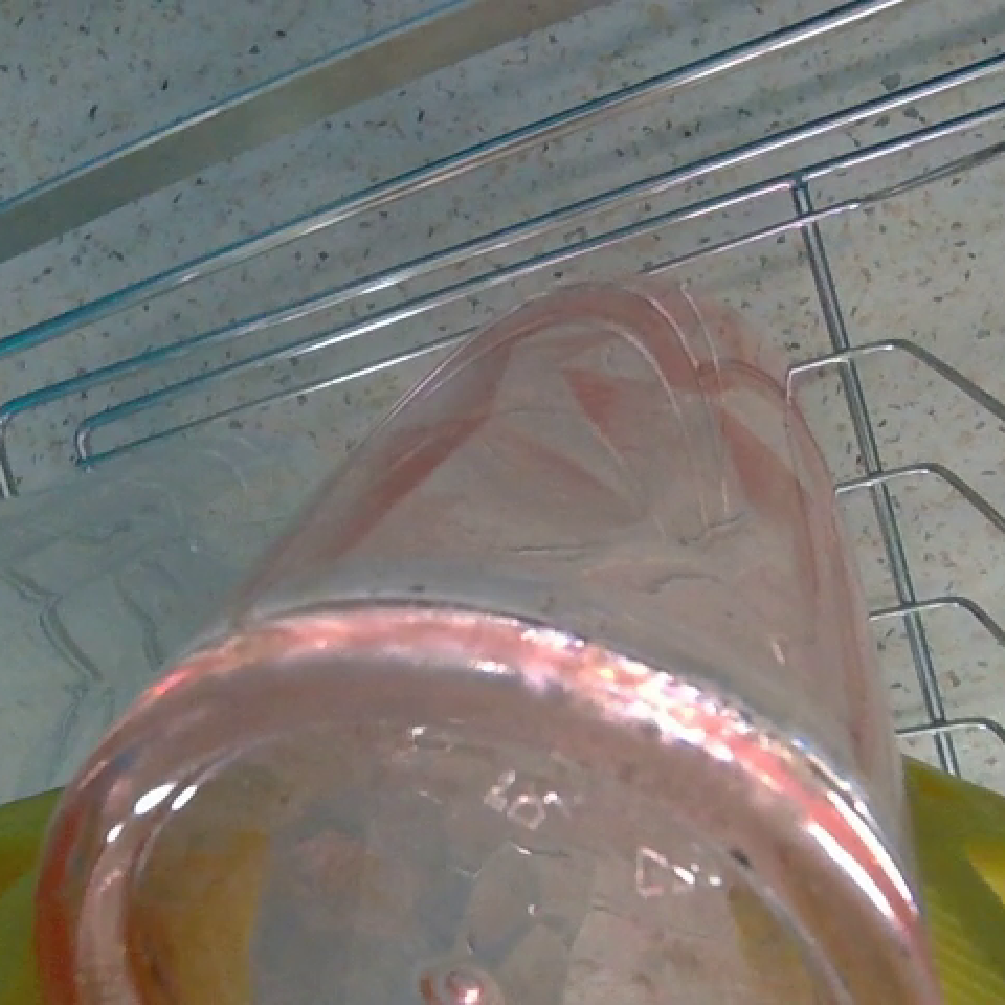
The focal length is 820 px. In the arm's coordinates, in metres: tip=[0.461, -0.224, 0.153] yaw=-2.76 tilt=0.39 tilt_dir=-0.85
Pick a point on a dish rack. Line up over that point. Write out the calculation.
Dish rack: at (800, 210)
Where the gripper would land: (511, 800)
Offset right in the picture: about 0.054 m
Offset up in the picture: about 0.095 m
Picture right, in the arm's axes = (cos(yaw), sin(yaw)) = (cos(-2.76), sin(-2.76)) = (-0.928, -0.372)
Picture up, in the arm's axes = (-sin(yaw), cos(yaw)) = (0.372, -0.928)
Move = offset right * picture right + offset up * picture up = 0.054 * (-0.928, -0.372) + 0.095 * (0.372, -0.928) = (-0.015, -0.108) m
Target = tip + move = (0.461, -0.224) + (-0.015, -0.108) = (0.446, -0.332) m
Distance to move = sqrt((-0.015)^2 + (-0.108)^2) = 0.109 m
Lined up before the move (within 0.02 m)? 0.109 >= 0.02, so no
